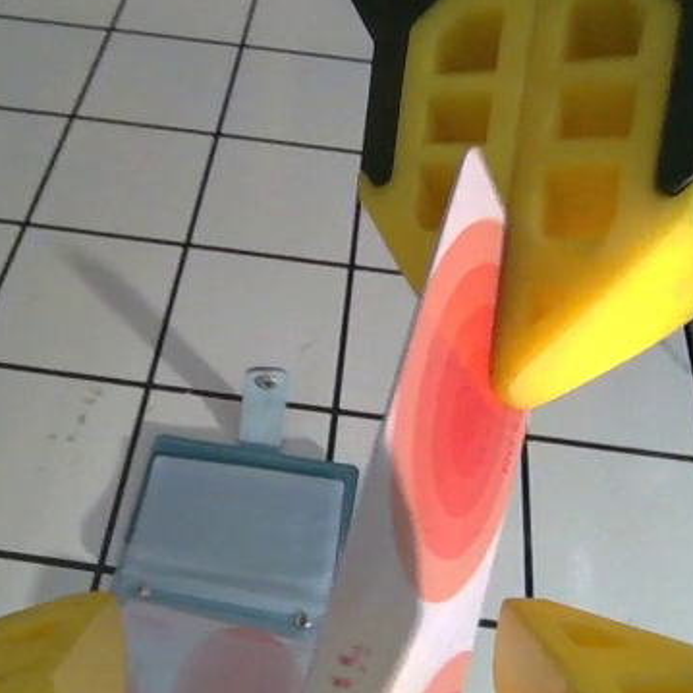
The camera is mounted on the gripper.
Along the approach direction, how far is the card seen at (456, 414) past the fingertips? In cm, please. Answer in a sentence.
In the pointing direction, the distance still to close between the jaws and the card seen at (456, 414) is 2 centimetres.
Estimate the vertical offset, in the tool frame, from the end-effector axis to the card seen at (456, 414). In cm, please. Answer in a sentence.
The up/down offset of the card seen at (456, 414) from the tool axis, in the gripper's frame, is 2 centimetres up.
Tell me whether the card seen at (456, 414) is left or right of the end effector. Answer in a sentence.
With the gripper as reference, the card seen at (456, 414) sits to the right.
